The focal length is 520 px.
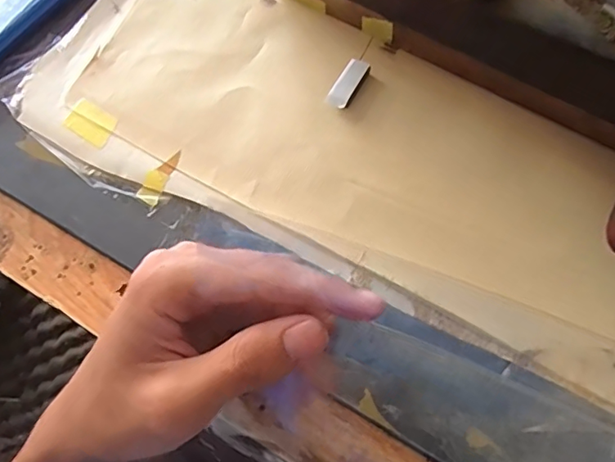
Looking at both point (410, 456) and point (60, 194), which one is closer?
point (410, 456)

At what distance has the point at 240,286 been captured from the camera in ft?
0.588

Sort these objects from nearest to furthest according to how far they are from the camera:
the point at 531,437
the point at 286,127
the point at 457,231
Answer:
the point at 531,437 → the point at 457,231 → the point at 286,127

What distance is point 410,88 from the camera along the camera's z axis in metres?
0.302

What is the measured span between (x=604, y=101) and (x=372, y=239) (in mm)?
139

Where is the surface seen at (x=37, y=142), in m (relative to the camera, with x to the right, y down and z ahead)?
(-0.153, -0.050, 0.293)

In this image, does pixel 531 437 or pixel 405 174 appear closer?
pixel 531 437

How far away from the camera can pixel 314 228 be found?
0.896 feet

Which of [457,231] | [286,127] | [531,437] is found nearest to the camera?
[531,437]

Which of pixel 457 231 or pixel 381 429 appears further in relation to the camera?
pixel 457 231

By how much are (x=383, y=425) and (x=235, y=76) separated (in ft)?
0.686

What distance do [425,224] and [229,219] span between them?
0.104 metres

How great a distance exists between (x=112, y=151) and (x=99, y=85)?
0.154ft

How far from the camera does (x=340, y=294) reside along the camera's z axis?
6.91 inches

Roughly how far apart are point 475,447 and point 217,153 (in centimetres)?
19.8

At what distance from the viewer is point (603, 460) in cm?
23.5

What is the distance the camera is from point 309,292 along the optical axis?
17.6 cm

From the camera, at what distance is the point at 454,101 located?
0.981 feet

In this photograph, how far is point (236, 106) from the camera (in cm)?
30.1

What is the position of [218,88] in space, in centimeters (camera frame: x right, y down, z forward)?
(-5.2, -8.4, 30.4)

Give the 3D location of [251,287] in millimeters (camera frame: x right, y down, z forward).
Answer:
(-19, 19, 179)

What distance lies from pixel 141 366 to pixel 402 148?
177 millimetres

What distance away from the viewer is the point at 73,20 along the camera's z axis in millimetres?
327
